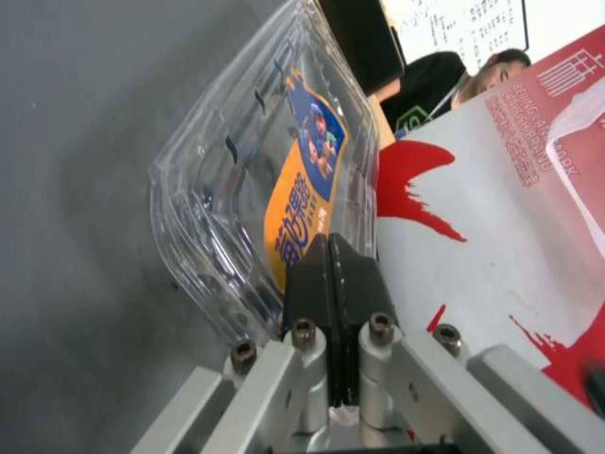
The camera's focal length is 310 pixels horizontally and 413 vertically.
Query: From this vantage point, how far off is pixel (450,307)? Report lengths in centimetres. Leave out the unit.
Result: 25.1
Query: Compute the depth of pixel (528,111) in camera coordinates. Report lengths in centimetres. Leave out the unit.
Result: 27.5
Query: How much further away from here is pixel (534,93) than pixel (133,73)? Report lengths in centimetres. Leave out the unit.
Result: 16.4
